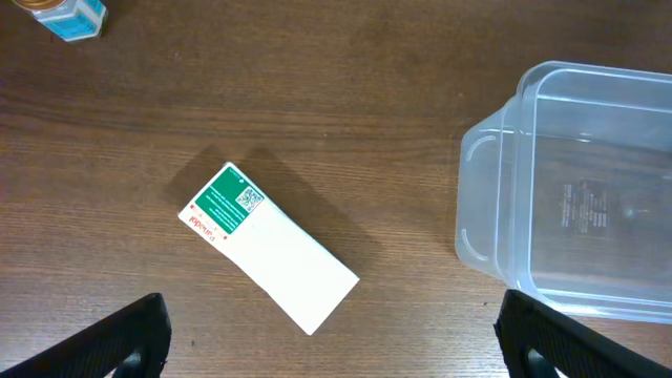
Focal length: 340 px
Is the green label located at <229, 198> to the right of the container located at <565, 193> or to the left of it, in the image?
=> Left
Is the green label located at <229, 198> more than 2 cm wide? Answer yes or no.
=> Yes
